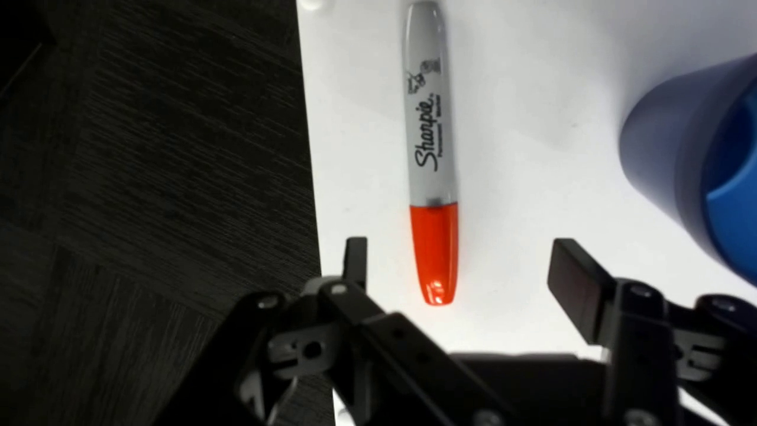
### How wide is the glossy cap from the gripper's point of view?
0.021 m.

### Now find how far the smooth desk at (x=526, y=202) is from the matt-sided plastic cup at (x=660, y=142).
0.066 m.

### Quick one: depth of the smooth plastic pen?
0.201 m.

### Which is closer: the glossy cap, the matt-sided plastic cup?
The matt-sided plastic cup.

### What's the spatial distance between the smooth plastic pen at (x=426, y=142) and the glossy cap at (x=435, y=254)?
0.055 m.

